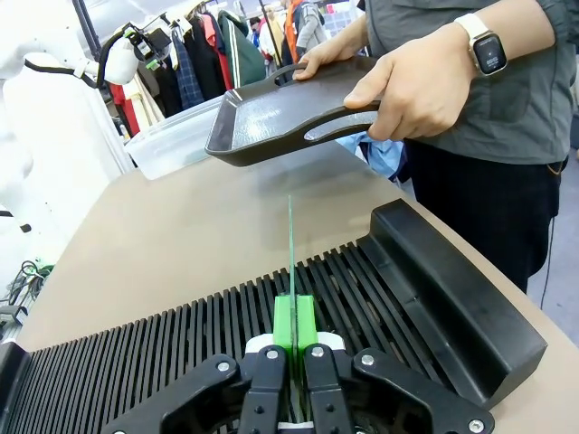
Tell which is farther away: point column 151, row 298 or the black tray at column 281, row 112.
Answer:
black tray at column 281, row 112
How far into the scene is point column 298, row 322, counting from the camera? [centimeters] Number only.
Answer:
13.9
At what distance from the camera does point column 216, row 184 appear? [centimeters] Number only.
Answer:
56.5
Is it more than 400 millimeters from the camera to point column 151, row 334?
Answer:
No
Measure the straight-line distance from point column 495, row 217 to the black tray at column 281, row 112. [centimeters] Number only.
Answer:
33.8
